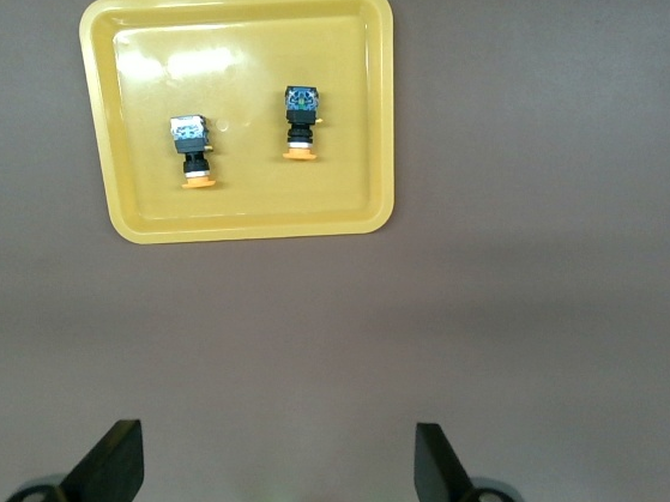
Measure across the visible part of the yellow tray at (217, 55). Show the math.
Actual span ≈ 33.4 cm
Opposite edges: (95, 121), (392, 106)
Span in pixels = sqrt((392 - 95)^2 + (121 - 106)^2) = 297 px
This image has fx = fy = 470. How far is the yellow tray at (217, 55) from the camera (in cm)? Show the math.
Depth = focal length * actual span / span in pixels = 470 * 33.4 / 297 = 52.9 cm
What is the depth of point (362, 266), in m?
0.59
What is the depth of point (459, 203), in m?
0.57
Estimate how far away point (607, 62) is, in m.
0.52
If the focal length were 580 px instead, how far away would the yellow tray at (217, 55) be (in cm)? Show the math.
Depth = focal length * actual span / span in pixels = 580 * 33.4 / 297 = 65.2 cm
